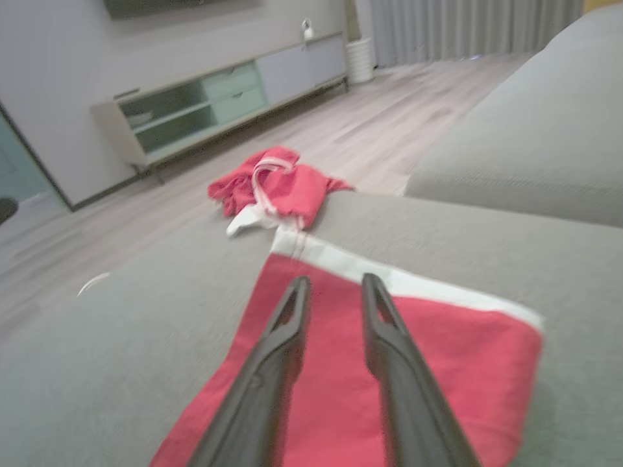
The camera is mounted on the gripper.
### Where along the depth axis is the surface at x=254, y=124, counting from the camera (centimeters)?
289 centimeters

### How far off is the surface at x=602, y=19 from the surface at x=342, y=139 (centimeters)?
130 centimeters

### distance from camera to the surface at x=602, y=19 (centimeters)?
130 centimeters

